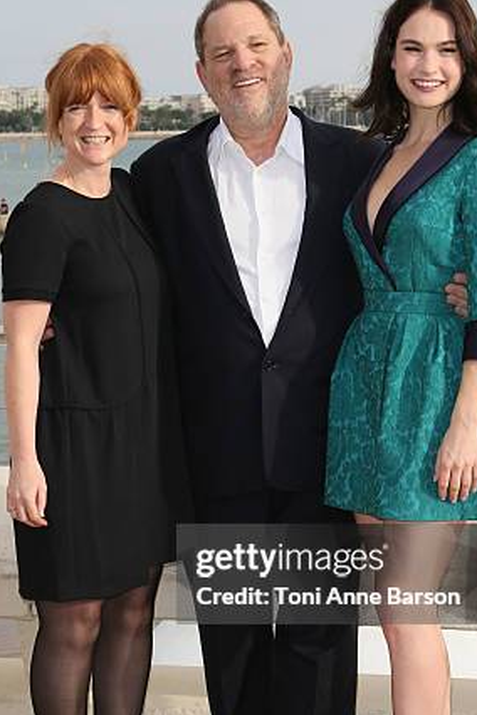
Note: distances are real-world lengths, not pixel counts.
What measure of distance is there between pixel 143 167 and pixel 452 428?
2.79 feet

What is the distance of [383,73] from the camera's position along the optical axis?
271cm

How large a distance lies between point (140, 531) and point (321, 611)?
1.45 ft

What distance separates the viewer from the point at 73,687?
109 inches

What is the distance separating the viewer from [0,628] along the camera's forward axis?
8.34 m

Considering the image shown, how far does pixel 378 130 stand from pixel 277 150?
0.22m

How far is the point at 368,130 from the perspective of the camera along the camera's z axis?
2810mm

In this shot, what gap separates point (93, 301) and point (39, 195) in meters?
0.21

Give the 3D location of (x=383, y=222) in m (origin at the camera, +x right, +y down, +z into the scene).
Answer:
(0.25, -0.23, 2.62)

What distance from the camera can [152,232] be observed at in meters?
2.89

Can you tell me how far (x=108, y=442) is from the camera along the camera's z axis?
2.71m

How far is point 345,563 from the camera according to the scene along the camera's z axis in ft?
9.67

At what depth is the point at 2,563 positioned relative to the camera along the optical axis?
308cm

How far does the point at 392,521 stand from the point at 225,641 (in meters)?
0.55

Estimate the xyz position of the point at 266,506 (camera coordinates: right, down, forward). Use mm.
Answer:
(54, 289, 2922)

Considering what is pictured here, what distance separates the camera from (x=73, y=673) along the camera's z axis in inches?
109

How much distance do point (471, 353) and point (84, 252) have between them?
0.70 meters

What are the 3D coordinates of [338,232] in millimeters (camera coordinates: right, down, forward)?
(188, -235, 2838)
